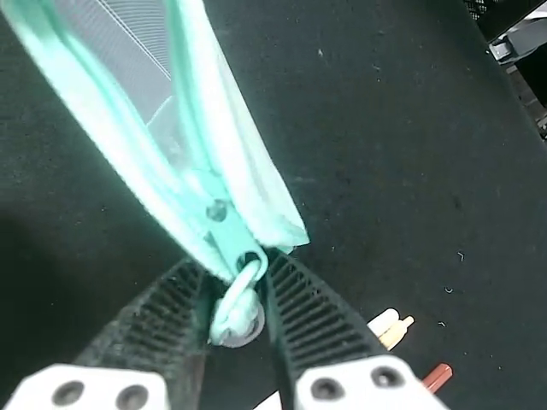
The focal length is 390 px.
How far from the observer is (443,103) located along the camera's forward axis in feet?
1.257

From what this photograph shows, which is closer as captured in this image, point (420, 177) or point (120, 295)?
point (120, 295)

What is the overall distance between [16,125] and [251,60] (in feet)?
0.594

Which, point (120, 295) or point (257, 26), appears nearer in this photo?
point (120, 295)

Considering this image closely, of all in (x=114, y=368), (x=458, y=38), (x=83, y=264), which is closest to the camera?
(x=114, y=368)

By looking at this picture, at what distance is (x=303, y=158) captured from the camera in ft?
1.052

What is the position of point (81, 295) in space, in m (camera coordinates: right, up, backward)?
(-0.120, -0.062, -0.250)

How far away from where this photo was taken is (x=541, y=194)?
396 millimetres

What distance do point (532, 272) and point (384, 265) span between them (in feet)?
0.538

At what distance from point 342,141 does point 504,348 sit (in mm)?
231

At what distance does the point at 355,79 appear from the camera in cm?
35.6

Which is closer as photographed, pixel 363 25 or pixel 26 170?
pixel 26 170

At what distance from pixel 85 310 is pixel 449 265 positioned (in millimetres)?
292

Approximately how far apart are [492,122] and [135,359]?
1.385ft

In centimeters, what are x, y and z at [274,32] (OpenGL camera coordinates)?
(0.6, 14.5, -34.1)

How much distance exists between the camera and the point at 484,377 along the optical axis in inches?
12.90

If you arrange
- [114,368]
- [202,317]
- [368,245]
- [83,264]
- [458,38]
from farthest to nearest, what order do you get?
[458,38] > [368,245] > [83,264] > [202,317] > [114,368]

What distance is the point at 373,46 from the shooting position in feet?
1.221

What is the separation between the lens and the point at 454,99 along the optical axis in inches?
15.30

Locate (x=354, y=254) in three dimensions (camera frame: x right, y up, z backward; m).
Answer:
(0.070, -0.045, -0.315)

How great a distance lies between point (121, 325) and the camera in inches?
3.57

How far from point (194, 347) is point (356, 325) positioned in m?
0.039

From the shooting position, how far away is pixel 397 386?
0.076 meters
